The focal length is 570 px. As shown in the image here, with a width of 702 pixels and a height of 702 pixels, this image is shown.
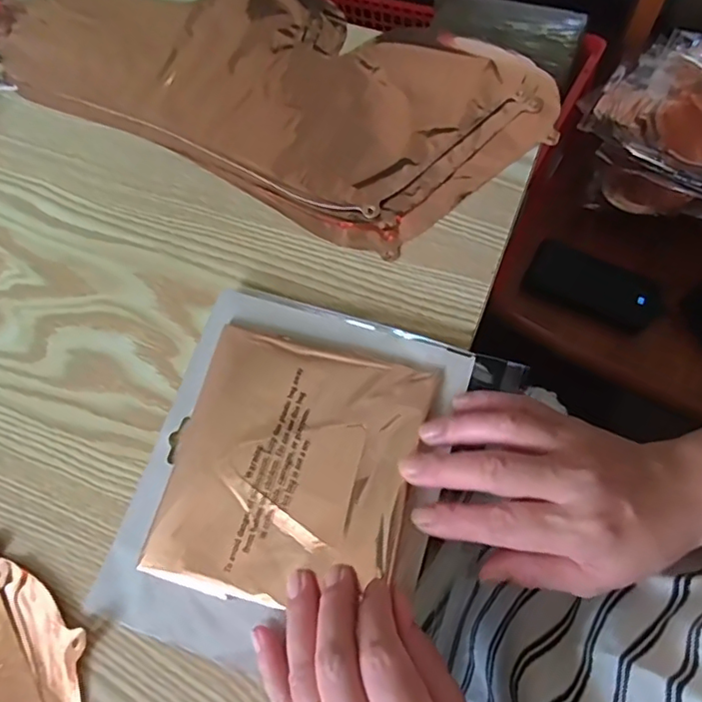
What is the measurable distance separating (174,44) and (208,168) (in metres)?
0.128

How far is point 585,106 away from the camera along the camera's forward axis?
0.728 meters

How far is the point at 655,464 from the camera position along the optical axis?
11.19 inches

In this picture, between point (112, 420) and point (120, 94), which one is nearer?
point (112, 420)

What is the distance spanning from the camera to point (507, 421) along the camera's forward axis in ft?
0.932

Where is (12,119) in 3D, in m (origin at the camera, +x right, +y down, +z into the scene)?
(-0.264, -0.182, 0.449)

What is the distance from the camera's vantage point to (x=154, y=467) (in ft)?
1.099

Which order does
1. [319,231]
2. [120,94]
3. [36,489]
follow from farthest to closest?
[120,94] → [319,231] → [36,489]

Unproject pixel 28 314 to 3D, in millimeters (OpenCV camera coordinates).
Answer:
(-212, -25, 381)

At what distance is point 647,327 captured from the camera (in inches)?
27.39

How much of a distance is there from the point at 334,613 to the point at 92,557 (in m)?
0.146

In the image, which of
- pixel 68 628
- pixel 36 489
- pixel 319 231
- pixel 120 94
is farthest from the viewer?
pixel 120 94

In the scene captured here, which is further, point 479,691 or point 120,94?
point 120,94

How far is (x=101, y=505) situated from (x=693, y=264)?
0.741 metres

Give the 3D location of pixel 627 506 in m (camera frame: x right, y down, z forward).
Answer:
(0.131, 0.073, 0.266)

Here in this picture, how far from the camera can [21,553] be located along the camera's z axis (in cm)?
32.2

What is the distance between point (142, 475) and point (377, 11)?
2.681ft

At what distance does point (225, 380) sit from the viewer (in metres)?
0.339

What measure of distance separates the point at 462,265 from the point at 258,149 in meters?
0.175

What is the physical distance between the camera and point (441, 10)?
79.8 centimetres

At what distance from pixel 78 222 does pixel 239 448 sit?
21.5 centimetres

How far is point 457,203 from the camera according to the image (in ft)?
1.303

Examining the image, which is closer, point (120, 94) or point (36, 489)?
point (36, 489)
